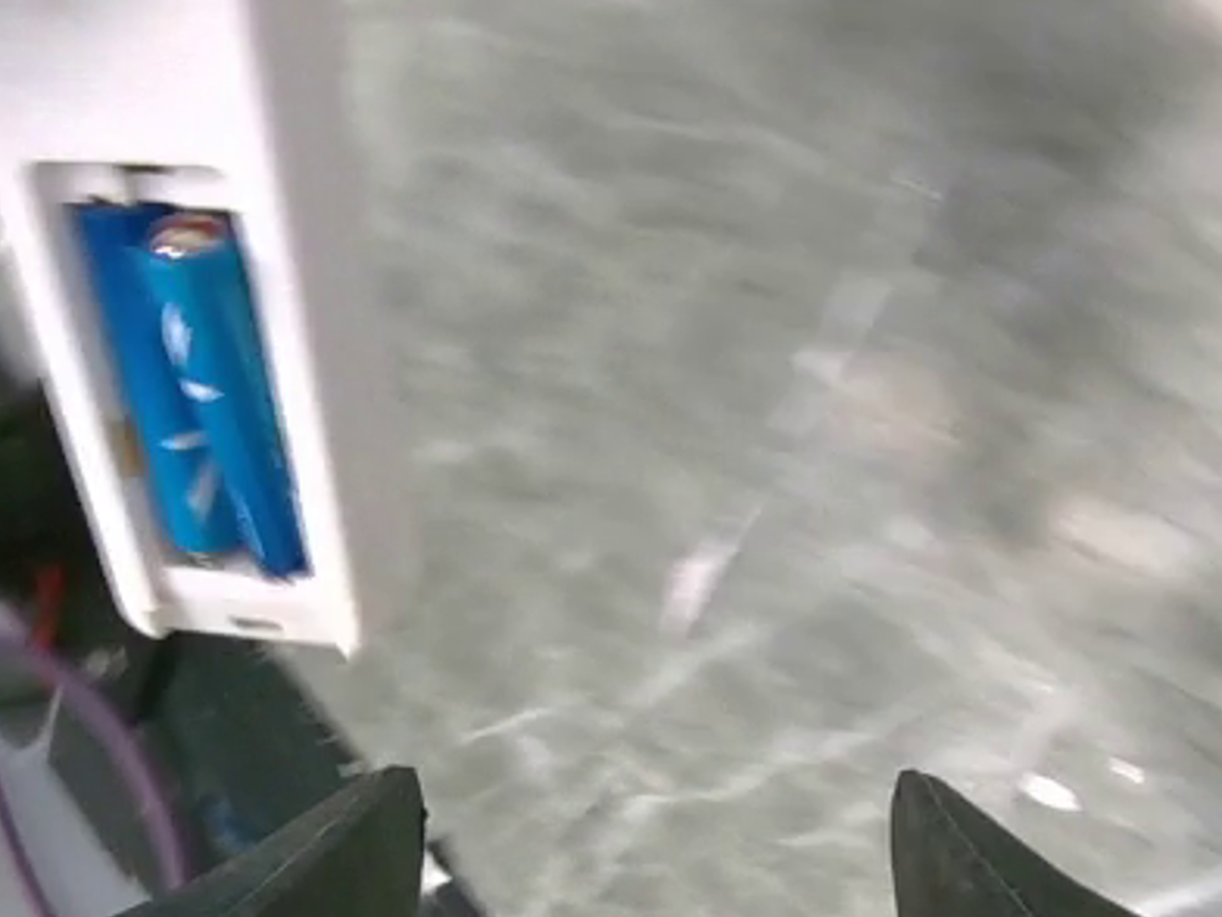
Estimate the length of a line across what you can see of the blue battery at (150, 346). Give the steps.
Real size ≈ 4.2 cm
Edges: (119, 207), (197, 554)
Apparent size = √((197 - 119)² + (554 - 207)²) = 356 px
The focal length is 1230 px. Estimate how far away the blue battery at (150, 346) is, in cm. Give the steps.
Distance from the camera = focal length · real size / apparent size = 1230 · 4.2 / 356 = 14.5 cm
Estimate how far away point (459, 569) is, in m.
0.31
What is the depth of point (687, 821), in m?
0.28
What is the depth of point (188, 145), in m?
0.12
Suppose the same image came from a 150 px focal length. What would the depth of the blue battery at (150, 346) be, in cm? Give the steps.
Distance from the camera = focal length · real size / apparent size = 150 · 4.2 / 356 = 1.8 cm
